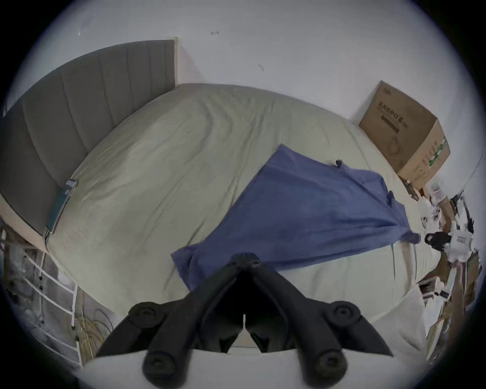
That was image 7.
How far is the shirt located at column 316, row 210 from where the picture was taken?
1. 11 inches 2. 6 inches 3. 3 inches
1.
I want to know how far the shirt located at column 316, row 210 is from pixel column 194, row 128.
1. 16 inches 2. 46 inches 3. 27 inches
1.
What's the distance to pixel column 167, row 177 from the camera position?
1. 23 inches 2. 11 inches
2.
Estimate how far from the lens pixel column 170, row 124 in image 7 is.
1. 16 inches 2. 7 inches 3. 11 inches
1.
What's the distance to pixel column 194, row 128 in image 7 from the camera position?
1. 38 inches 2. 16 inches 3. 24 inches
2.
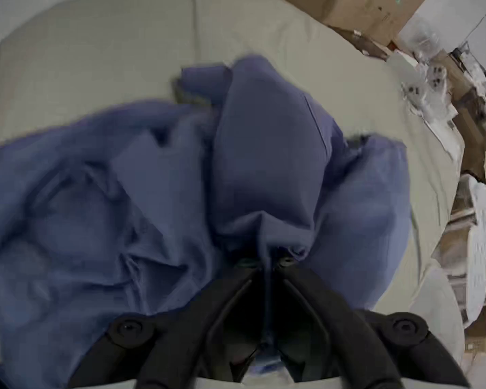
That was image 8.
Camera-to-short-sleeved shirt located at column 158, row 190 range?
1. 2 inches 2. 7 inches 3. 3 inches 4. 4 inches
4.
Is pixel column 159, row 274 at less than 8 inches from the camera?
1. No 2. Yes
2.
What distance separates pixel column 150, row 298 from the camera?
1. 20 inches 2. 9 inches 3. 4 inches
3.
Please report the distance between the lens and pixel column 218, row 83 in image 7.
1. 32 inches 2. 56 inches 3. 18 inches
1.
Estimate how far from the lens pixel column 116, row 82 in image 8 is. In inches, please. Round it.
7 inches
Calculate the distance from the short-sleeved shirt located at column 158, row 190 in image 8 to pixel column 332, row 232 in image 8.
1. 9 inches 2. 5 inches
2.
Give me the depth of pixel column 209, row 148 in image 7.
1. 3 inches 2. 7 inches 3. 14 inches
3.
